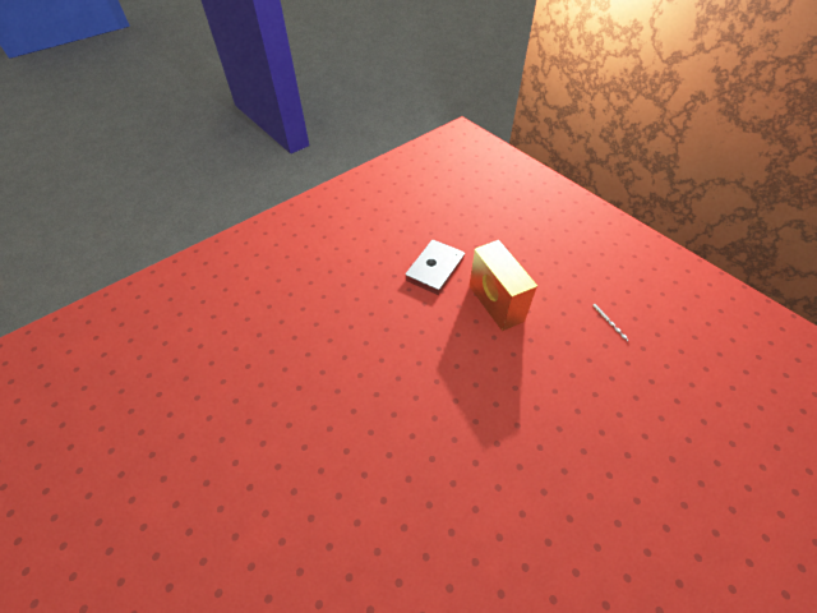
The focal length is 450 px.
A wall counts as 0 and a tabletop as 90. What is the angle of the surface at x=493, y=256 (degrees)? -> 90
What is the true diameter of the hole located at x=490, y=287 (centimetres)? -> 4
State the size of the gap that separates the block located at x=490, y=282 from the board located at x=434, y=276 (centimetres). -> 3
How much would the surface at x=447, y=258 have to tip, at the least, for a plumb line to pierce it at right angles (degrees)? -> 0
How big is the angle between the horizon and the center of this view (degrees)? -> 53
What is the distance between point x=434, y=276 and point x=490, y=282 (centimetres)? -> 9
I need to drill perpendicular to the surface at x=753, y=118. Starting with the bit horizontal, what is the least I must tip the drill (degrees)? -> 0
